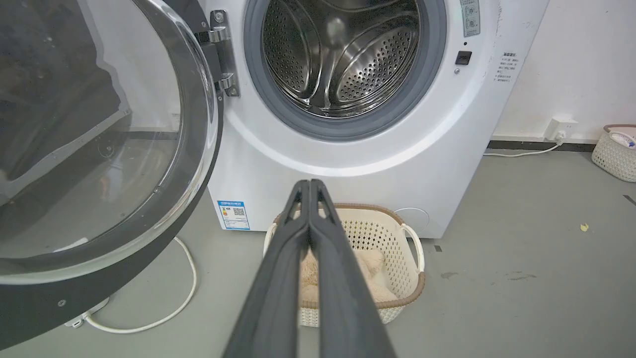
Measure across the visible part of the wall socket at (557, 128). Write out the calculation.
Physical size ≈ 11.6 cm
Edges: (546, 128), (575, 128)
Size in the image = 575 - 546 = 29 px
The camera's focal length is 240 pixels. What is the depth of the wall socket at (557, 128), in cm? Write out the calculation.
Distance = focal length * physical size / size in the image = 240 * 11.6 / 29 = 96.0 cm
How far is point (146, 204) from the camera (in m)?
0.32
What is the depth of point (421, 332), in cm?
50.1
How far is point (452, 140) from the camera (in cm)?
47.5
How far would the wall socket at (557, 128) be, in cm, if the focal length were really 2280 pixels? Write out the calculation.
Distance = focal length * physical size / size in the image = 2280 * 11.6 / 29 = 912.0 cm
